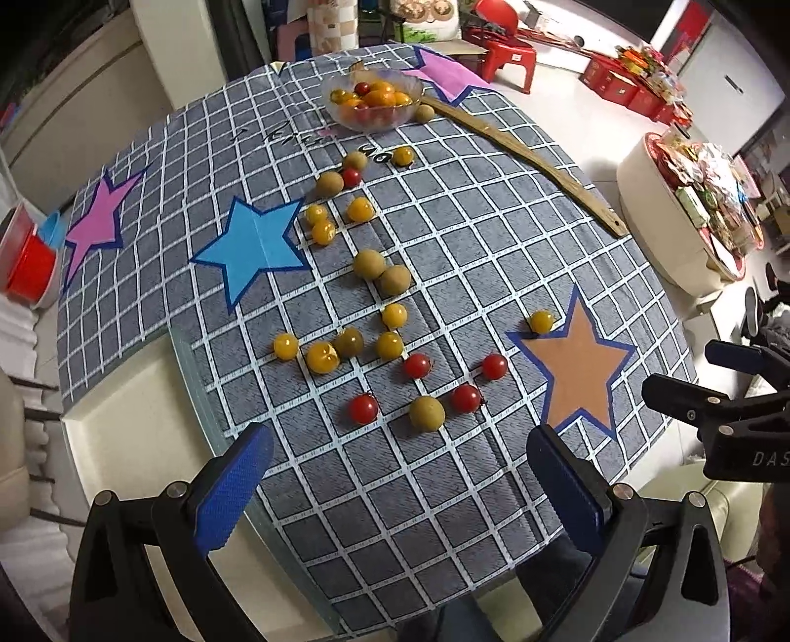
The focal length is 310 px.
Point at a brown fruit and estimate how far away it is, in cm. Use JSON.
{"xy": [396, 279], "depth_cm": 23.9}
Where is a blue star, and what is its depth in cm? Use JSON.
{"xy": [253, 244], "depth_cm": 26.1}
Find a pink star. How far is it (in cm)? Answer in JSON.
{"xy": [454, 81], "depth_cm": 35.3}
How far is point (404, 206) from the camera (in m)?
0.281
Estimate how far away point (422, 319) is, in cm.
25.3
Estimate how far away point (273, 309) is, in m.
0.246
